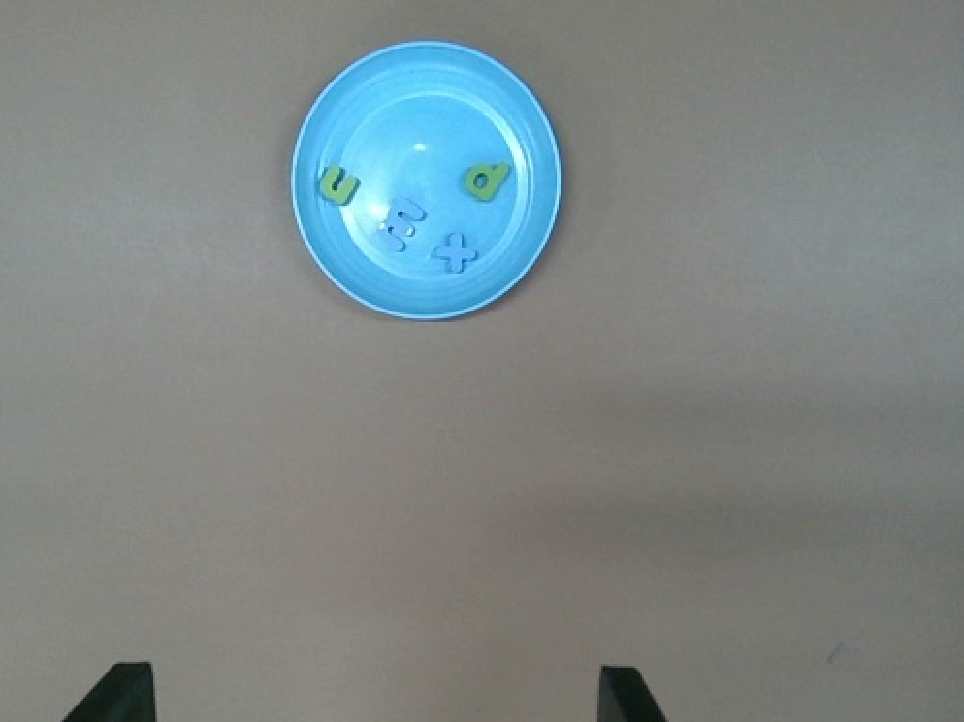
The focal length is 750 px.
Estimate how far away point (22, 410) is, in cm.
61.6
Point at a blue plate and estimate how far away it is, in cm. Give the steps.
Pixel: (427, 152)
Edges: (425, 41), (425, 317)
Size in pixels = 317 - 41 = 276 px
Physical size: about 19.8 cm
Distance = focal length * physical size / size in pixels = 750 * 19.8 / 276 = 53.8 cm
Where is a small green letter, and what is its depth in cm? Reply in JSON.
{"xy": [483, 181], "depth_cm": 56.9}
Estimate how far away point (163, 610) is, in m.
0.64
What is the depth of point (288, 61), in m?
0.57
